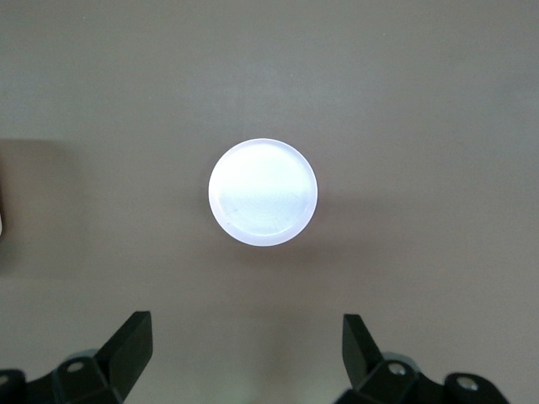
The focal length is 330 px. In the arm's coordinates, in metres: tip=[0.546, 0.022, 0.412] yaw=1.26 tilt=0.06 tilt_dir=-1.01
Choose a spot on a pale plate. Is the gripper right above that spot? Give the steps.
Pale plate: at (263, 193)
Where the gripper would land: (271, 200)
Gap right in the image ≈ -0.014 m
Gap up in the image ≈ 0.013 m
Image right, in the arm's axes = (cos(yaw), sin(yaw)) = (cos(1.26), sin(1.26)) = (0.306, 0.952)
Image up, in the arm's axes = (-sin(yaw), cos(yaw)) = (-0.952, 0.306)
Move = gap right · image right + gap up · image up = -0.014 · (0.306, 0.952) + 0.013 · (-0.952, 0.306) = (-0.017, -0.009) m
New position = tip + move = (0.546, 0.022) + (-0.017, -0.009) = (0.529, 0.013) m
Distance to move = √((-0.017)² + (-0.009)²) = 0.019 m
Lined up (within 0.02 m)? 0.019 < 0.02, so yes
